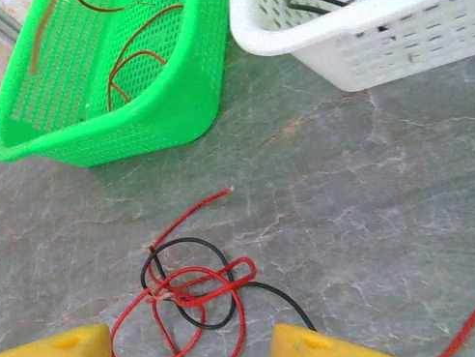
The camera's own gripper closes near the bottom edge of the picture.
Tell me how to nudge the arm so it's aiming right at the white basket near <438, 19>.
To aim the arm at the white basket near <438, 19>, jog it 12.4 centimetres to the right and 7.2 centimetres up.
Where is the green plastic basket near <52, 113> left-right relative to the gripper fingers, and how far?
The lateral offset of the green plastic basket near <52, 113> from the gripper fingertips is 16.2 centimetres to the left.
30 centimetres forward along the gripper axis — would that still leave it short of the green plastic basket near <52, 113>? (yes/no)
yes
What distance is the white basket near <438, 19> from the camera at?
The camera sees the white basket near <438, 19> at a depth of 18.8 centimetres.
